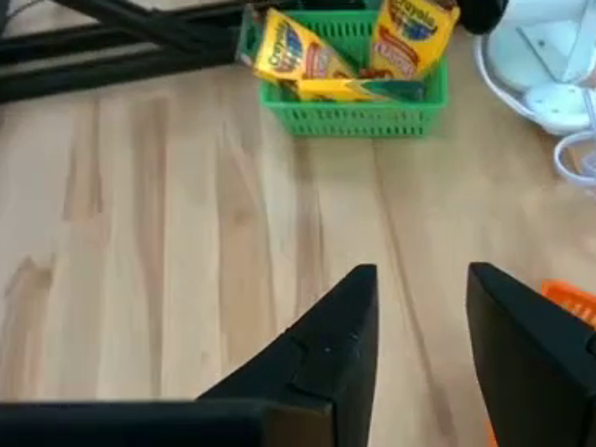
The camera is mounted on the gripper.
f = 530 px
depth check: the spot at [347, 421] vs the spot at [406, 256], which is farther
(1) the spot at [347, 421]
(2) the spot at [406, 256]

(2)

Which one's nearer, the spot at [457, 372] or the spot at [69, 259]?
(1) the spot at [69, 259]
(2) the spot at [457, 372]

(2)

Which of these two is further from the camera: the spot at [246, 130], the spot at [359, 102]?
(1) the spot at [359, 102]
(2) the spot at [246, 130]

(2)

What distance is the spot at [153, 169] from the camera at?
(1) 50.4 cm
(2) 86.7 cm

(1)

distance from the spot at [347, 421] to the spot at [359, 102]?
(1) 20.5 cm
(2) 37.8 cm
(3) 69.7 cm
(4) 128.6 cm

(2)

